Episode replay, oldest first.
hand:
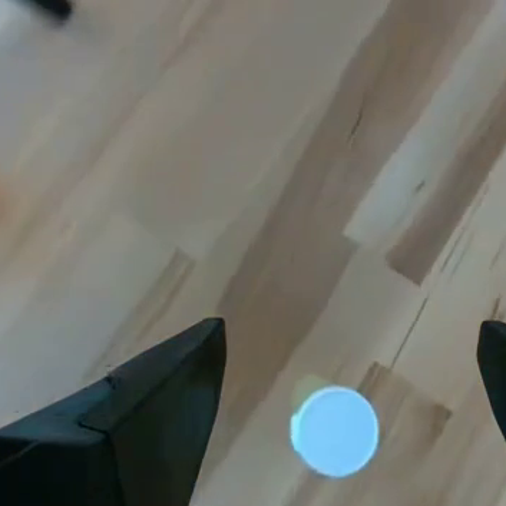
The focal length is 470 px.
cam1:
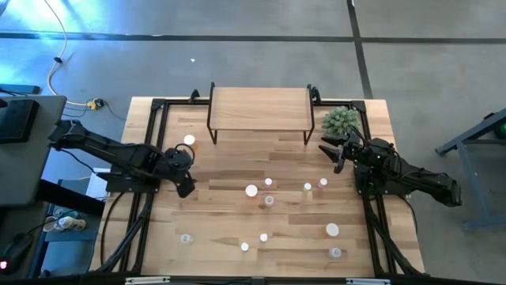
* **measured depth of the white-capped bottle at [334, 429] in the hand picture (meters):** 0.20
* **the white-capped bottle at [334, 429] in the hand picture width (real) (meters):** 0.04
